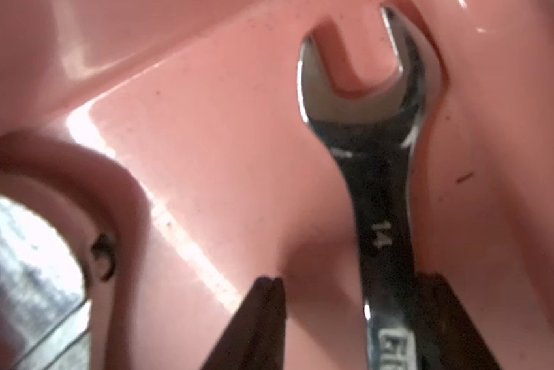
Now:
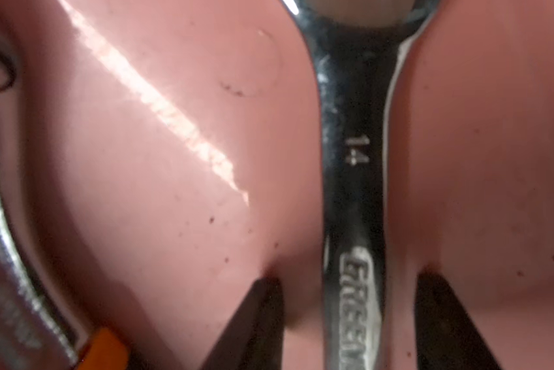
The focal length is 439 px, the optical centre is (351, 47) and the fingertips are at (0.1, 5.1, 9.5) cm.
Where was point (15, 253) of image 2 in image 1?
out of view
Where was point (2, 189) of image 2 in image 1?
[92, 363]
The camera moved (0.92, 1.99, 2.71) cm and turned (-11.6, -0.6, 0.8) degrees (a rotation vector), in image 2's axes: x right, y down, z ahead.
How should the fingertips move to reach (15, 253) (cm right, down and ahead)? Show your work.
Match in image 1: out of view, so can't triangulate
Estimated depth ≈ 8.2 cm
Right of the camera ≈ -6.3 cm
Down from the camera ≈ 3.6 cm
Offset = (right, down, depth) − fingertips = (-6.3, 3.6, 8.2) − (0.1, 5.1, 9.5) = (-6.4, -1.5, -1.3) cm
Would the fingertips close on that exact spot? no
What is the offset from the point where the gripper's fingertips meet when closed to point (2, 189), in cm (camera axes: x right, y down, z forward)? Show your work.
Match in image 1: (92, 363)
Lens distortion: small
Without the rotation = (92, 363) rotated by (11.6, 0.6, -0.8) degrees = (130, 245)
Shift in x = 130 − 2 = 128 px
Pixels from centre = 130 − 351 = -221 px
Depth = (focal length × move right − pixels from centre × move ahead) / shift = (439 × 0.92 − (-221) × 2.71) / 128 = (403.88 − (-598.91)) / 128 = 1002.79 / 128 = 7.8 cm
Right of the camera ≈ -6.2 cm
Down from the camera ≈ 2.3 cm
Offset = (right, down, depth) − fingertips = (-6.2, 2.3, 7.8) − (0.1, 5.1, 9.5) = (-6.3, -2.8, -1.7) cm
Would the fingertips close on that exact spot? no
